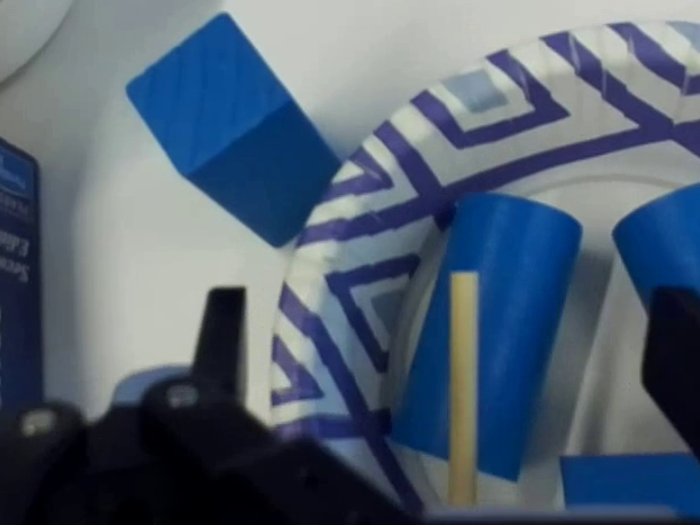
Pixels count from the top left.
Find the distance between the single pale wooden stick seen at (464, 388) and the camera. [centimetres] No need to be exact. Tell me briefly.
About 15 centimeters from the camera.
Find the distance between the bowl seen at (649, 60) and the camera. [centimetres] No need to be exact. Tell me briefly.
About 17 centimeters from the camera.
Find the distance between the blue block seen at (230, 114) and the camera. [centimetres] No need to be exact. Tell me briefly.
About 18 centimeters from the camera.
Find the distance between the surface at (25, 118) and the camera. [centimetres] No need to be exact. Tell me briefly.
About 26 centimeters from the camera.
Find the distance between the surface at (124, 256) and the camera. [centimetres] No need to be exact. Tell me briefly.
About 24 centimeters from the camera.
Find the distance between the surface at (401, 288) and the camera. [centimetres] No need to be exact. Tell me briefly.
About 20 centimeters from the camera.
